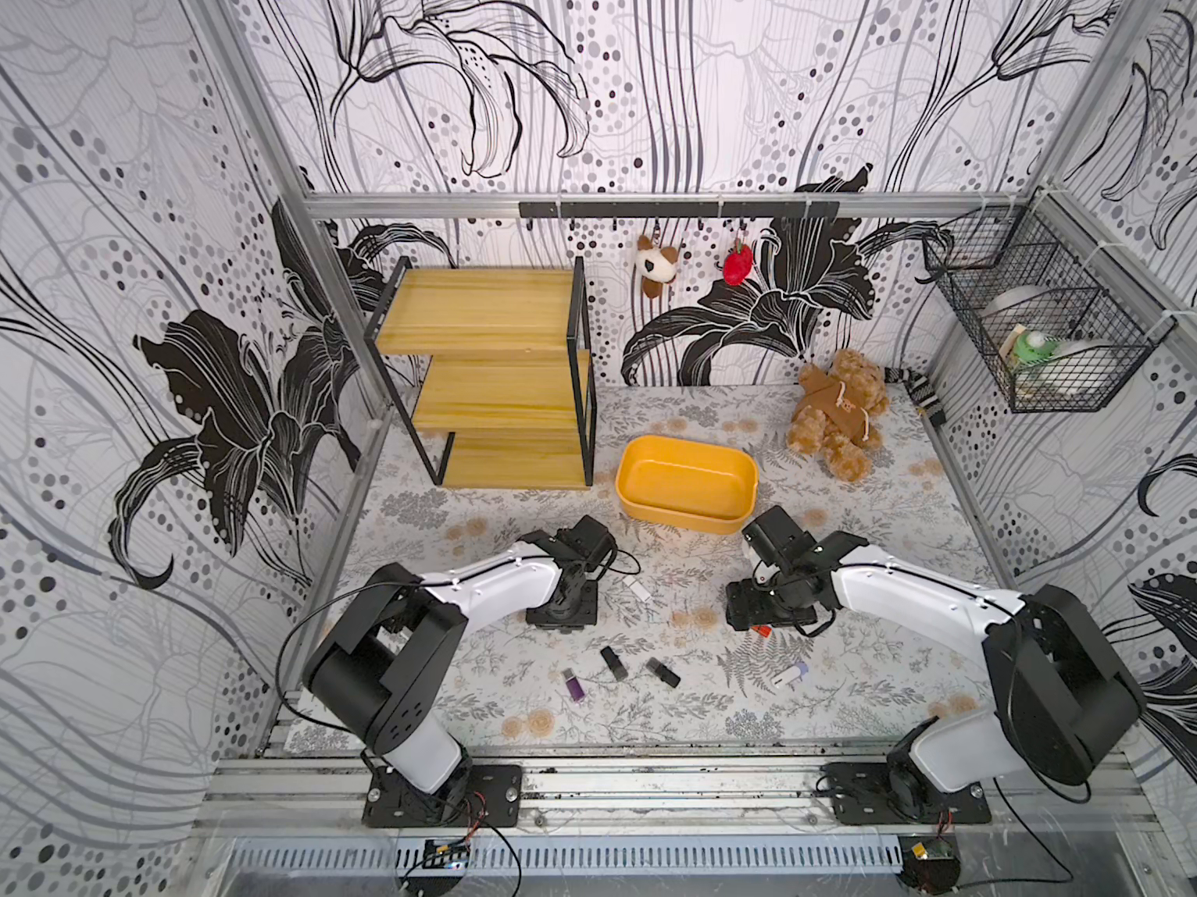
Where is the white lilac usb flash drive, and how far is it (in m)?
(799, 670), 0.852 m
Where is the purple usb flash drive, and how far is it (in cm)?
(575, 687), 84.5 cm
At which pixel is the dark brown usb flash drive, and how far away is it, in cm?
(672, 679), 85.0 cm
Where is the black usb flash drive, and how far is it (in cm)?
(617, 667), 85.9 cm
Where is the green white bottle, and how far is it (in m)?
(1034, 347), 0.800 m
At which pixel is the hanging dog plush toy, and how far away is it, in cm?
(657, 264), 95.9 cm
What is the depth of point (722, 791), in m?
0.762
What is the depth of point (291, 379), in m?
0.940
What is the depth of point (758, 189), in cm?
94.5
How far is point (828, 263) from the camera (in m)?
1.053
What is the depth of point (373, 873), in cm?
70.9
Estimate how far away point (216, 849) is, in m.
0.728
